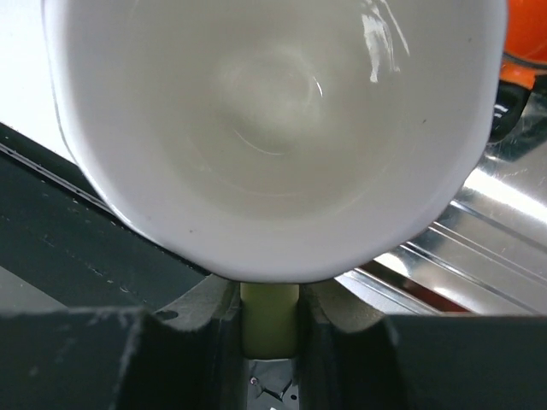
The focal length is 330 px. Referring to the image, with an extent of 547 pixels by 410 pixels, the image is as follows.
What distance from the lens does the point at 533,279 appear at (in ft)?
0.779

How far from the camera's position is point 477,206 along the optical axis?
9.14 inches

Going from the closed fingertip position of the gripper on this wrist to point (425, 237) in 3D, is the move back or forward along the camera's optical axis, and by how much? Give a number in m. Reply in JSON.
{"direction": "forward", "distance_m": 0.098}

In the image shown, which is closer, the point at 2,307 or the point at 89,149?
the point at 89,149

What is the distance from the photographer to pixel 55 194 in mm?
327

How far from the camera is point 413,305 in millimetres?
265

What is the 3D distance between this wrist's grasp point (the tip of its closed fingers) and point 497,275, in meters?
0.192

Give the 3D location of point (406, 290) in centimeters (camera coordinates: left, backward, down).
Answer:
(-10.4, -26.3, 6.4)

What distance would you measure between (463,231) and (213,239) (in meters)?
0.227

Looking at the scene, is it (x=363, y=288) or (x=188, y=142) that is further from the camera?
(x=363, y=288)

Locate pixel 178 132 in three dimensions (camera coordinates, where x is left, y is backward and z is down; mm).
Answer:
(23, -79, -18)

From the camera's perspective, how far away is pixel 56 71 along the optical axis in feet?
0.218

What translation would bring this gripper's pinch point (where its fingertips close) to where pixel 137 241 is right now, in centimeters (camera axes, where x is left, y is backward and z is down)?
(13.0, -16.9, 1.3)

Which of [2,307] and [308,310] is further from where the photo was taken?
[2,307]

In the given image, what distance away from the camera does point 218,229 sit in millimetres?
70

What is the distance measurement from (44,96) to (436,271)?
0.362 metres

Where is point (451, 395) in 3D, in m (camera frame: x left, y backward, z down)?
(-0.015, -0.029, 0.016)

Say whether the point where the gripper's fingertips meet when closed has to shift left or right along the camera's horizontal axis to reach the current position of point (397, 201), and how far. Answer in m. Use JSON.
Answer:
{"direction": "right", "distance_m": 0.028}

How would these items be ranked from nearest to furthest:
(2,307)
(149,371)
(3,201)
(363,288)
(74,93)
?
(149,371)
(74,93)
(363,288)
(3,201)
(2,307)

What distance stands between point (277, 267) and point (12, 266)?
1.390 ft

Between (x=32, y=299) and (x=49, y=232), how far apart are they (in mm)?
98

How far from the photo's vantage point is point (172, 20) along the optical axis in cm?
7.5

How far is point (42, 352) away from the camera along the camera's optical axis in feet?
0.102

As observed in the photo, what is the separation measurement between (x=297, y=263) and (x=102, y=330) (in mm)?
41

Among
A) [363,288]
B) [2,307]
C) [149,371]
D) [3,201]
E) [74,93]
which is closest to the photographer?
[149,371]

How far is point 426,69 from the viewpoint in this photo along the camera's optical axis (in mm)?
66
